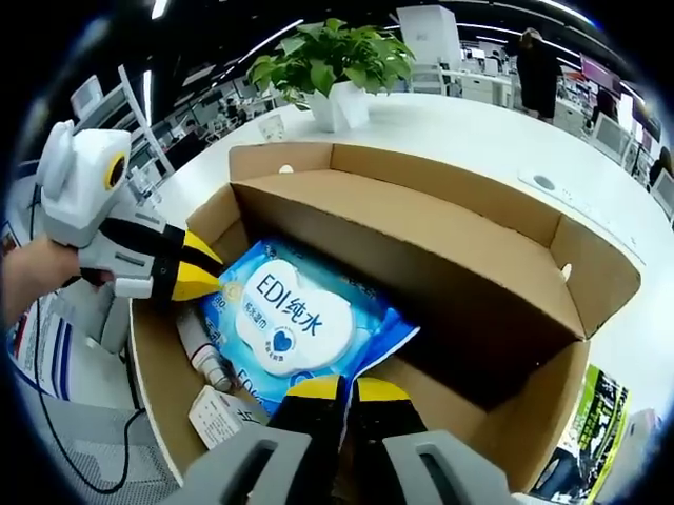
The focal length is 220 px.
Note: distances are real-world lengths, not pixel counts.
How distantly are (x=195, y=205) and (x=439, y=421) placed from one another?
0.594 metres

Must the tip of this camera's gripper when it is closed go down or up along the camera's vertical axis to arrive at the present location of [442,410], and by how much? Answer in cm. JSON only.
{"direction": "down", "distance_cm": 3.6}

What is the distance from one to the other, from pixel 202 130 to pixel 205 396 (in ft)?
19.412

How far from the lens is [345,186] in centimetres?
19.5

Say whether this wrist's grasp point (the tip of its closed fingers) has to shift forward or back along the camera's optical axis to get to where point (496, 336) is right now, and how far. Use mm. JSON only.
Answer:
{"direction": "back", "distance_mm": 42}

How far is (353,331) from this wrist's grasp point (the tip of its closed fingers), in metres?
0.020

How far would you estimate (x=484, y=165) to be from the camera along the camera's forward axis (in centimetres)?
27.0

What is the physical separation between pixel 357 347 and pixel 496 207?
0.184m

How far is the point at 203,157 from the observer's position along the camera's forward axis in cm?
87.7

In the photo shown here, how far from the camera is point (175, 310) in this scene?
18.8 centimetres

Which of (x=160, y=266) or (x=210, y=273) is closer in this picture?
(x=160, y=266)

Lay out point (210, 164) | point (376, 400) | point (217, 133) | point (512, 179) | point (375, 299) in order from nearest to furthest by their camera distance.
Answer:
point (376, 400) < point (375, 299) < point (512, 179) < point (210, 164) < point (217, 133)

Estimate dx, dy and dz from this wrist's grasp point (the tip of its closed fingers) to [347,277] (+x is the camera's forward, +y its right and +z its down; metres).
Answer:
(0.024, -0.011, -0.051)

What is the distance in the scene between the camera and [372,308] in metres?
0.136

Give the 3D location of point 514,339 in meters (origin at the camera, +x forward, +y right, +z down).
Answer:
(0.077, 0.077, 0.031)

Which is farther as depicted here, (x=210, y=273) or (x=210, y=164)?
(x=210, y=164)

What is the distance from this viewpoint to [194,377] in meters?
0.137

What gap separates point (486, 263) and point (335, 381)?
0.286 ft

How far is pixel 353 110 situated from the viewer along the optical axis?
0.436 meters

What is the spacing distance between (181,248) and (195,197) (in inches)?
17.70

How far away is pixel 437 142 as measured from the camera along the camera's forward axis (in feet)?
1.122

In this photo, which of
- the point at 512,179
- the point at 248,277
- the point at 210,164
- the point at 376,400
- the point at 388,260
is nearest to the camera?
the point at 376,400

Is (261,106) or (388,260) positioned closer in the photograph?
(388,260)

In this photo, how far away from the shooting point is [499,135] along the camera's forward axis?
0.341 metres

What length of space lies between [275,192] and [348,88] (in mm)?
420

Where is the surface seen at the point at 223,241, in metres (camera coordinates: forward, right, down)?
(0.216, -0.134, -0.032)

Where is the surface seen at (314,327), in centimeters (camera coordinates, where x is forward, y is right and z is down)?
(13.7, -2.0, 3.6)
